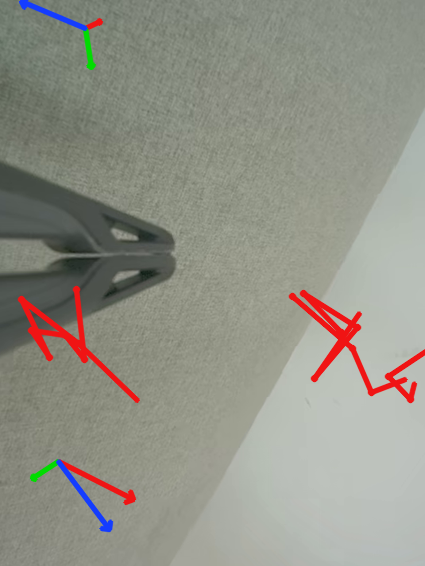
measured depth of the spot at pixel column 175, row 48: 15.1cm
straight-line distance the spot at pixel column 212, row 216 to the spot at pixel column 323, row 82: 10.7cm
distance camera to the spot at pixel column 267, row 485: 72.0cm
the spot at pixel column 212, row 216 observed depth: 21.4cm
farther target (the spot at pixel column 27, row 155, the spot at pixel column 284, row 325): the spot at pixel column 284, row 325
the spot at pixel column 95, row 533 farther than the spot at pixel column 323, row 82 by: 9.6cm
